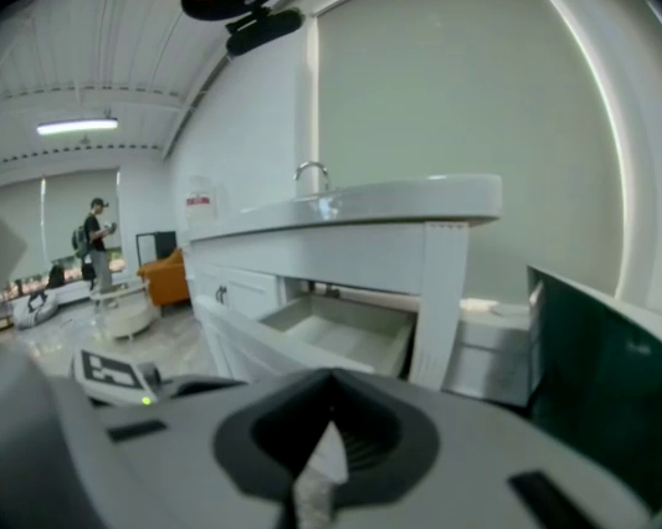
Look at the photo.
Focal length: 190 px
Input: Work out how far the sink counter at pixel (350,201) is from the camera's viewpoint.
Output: Approx. 255 mm.
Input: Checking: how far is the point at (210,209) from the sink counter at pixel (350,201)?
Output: Approx. 1716 mm.
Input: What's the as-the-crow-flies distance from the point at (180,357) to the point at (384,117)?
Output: Approx. 1889 mm.
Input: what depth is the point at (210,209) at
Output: Approx. 1498 mm.
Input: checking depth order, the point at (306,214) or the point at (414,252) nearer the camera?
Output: The point at (414,252).
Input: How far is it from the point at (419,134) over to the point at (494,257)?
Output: Approx. 621 mm.
